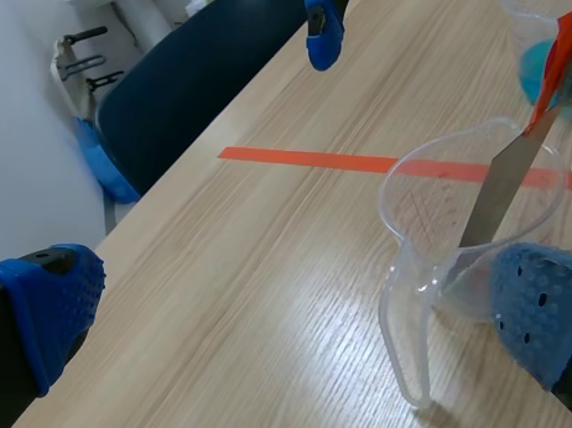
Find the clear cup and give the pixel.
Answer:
[415,261]

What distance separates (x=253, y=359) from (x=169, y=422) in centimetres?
7.3

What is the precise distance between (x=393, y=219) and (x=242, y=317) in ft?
0.497

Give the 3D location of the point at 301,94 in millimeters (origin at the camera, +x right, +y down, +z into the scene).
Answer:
(18, -143, 596)

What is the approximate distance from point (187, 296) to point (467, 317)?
22.6 cm

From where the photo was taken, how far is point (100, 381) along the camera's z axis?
0.378 m

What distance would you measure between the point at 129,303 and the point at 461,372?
29.1cm

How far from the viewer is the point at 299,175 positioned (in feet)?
1.574

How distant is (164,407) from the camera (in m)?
0.337

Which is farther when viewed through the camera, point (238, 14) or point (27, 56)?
point (27, 56)

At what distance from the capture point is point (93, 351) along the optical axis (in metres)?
0.407

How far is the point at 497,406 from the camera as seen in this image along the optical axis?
0.259 m

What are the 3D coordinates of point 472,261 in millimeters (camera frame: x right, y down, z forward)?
(89, 23, 237)

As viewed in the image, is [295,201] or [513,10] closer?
[513,10]

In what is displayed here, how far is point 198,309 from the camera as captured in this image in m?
0.396

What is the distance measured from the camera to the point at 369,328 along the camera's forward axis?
324mm

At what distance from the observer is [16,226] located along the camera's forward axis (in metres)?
1.189

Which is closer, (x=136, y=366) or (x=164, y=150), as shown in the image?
(x=136, y=366)
